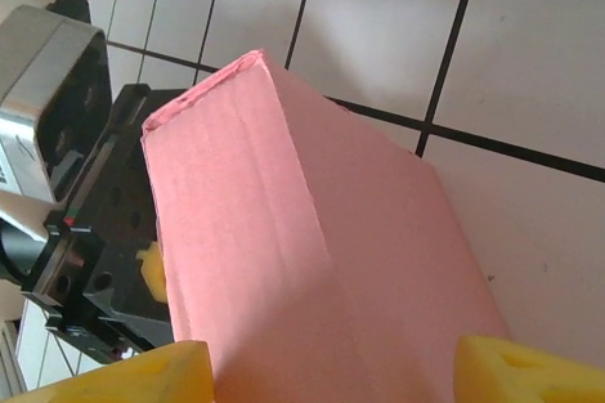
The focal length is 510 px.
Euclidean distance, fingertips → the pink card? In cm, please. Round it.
2 cm
